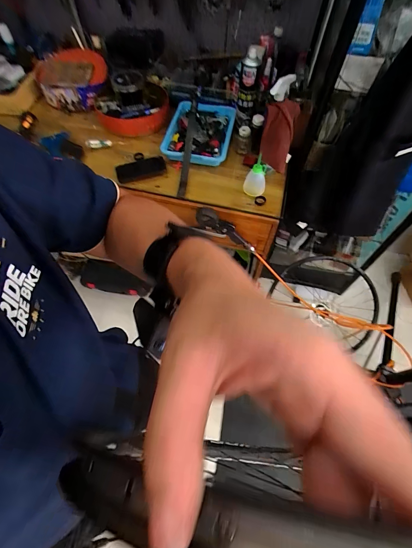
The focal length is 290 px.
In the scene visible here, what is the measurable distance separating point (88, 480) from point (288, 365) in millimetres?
149

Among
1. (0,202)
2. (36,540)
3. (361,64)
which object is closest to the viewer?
(0,202)

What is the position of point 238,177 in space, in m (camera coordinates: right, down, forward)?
(0.114, -0.340, 0.992)

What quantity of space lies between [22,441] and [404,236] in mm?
1932

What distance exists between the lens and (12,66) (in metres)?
1.078

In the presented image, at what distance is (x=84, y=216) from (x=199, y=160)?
799mm

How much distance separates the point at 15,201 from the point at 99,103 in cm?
109.4

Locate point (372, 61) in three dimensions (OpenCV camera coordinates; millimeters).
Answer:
(465, -596, 773)

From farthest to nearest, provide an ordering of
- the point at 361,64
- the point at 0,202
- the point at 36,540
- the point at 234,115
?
the point at 234,115
the point at 361,64
the point at 36,540
the point at 0,202

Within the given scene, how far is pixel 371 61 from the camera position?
776 millimetres

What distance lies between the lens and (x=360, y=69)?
0.792m

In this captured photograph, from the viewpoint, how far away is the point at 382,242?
1307 millimetres

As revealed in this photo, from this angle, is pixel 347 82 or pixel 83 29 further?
pixel 83 29

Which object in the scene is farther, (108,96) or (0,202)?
(108,96)

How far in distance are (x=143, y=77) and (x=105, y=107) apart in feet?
0.615

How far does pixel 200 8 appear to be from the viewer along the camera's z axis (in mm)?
1089

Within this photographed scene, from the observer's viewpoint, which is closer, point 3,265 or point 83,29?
point 3,265

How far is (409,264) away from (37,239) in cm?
202.8

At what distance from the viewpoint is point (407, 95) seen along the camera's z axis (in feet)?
2.511

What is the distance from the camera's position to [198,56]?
124.7 centimetres

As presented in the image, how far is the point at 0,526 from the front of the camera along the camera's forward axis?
21.8 cm

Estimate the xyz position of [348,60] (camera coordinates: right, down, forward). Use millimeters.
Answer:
(402, -604, 783)

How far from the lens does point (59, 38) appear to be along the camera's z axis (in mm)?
1193
